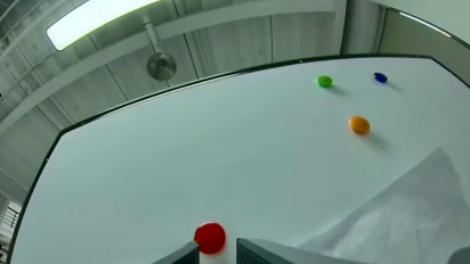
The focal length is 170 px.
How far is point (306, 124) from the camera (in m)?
0.216
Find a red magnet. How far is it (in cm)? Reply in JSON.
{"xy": [210, 237], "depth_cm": 14.6}
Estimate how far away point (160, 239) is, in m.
0.157
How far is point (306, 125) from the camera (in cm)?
21.5
